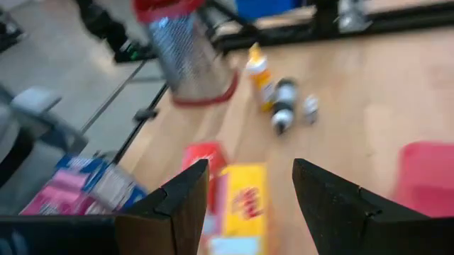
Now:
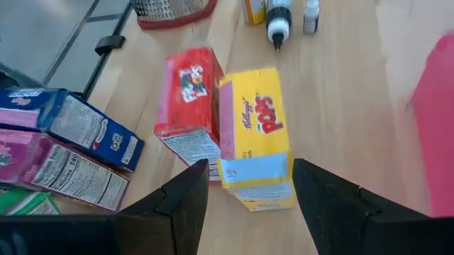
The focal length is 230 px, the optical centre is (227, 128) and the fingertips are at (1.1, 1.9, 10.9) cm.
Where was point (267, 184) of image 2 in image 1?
out of view
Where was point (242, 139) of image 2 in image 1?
[230, 221]
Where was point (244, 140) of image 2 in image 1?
[231, 222]
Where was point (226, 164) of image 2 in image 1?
[213, 241]
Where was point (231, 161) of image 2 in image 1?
[217, 238]
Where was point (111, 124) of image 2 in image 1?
[135, 188]
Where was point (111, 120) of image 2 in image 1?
[137, 185]
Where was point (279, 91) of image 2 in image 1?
[262, 185]
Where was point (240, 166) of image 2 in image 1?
[224, 244]
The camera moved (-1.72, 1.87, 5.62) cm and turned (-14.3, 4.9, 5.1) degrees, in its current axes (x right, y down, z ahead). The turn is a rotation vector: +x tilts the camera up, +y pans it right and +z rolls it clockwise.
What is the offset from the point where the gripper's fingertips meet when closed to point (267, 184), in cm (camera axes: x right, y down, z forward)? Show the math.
In image 1: out of view, so can't triangulate
Estimated depth ≈ 12.5 cm
Right of the camera = (x − centre x) × depth ÷ focal length = (267 − 227) × 12.5 ÷ 230 = 2.2 cm
Down from the camera = (y − centre y) × depth ÷ focal length = (184 − 128) × 12.5 ÷ 230 = 3.0 cm
Offset = (right, down, depth) − fingertips = (2.2, 3.0, 12.5) − (1.1, 1.9, 10.9) = (1.1, 1.1, 1.6) cm
Between the fingers? maybe
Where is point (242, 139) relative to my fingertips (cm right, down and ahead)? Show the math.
In image 1: (230, 221)
Lens distortion: small
With the camera's turn undone = (230, 221) rotated by (14.3, -4.9, -5.1) degrees = (216, 160)
Disparity in x = 216 − 242 = -26 px
Pixels from centre = 216 − 227 = -11 px
Depth = (focal length × move right − pixels from centre × move ahead) ÷ disparity = (230 × (-1.72) − (-11) × 5.62) ÷ (-26) = (-395.6 − (-61.82)) ÷ (-26) = -333.78 ÷ (-26) = 12.8 cm
Right of the camera = (x − centre x) × depth ÷ focal length = (242 − 227) × 12.8 ÷ 230 = 0.8 cm
Down from the camera = (y − centre y) × depth ÷ focal length = (139 − 128) × 12.8 ÷ 230 = 0.6 cm
Offset = (right, down, depth) − fingertips = (0.8, 0.6, 12.8) − (1.1, 1.9, 10.9) = (-0.3, -1.3, 1.9) cm
Between the fingers? no
